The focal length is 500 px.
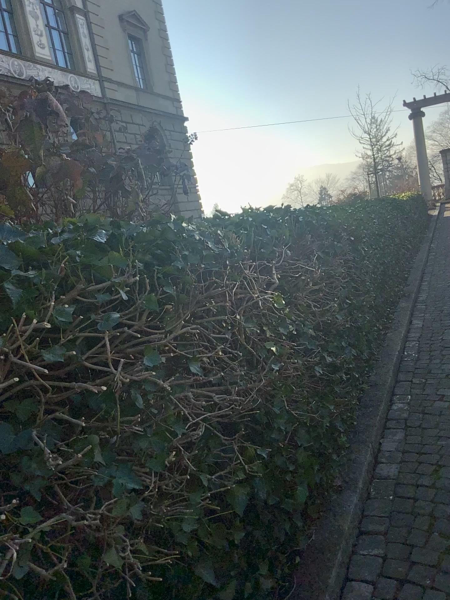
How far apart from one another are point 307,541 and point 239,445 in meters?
0.73

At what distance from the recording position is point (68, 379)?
1278 mm

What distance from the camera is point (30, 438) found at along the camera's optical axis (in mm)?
1053

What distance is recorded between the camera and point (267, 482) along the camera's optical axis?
1.73m

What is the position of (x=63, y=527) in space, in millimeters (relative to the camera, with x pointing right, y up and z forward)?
(-335, -487, 1036)

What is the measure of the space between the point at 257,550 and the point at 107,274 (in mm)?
1050

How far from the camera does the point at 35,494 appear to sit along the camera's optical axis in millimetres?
1004

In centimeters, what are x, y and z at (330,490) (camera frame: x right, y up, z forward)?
(51, -94, 239)

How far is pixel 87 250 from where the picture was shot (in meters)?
1.42

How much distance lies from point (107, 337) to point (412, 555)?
64.1 inches

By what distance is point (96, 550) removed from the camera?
1.11m

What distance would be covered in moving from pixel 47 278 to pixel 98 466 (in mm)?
468

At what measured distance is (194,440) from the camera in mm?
1540

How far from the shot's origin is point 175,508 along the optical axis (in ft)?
4.26

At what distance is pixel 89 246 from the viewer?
144 cm

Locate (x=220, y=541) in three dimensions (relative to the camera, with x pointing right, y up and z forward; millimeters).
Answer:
(-10, -721, 1447)
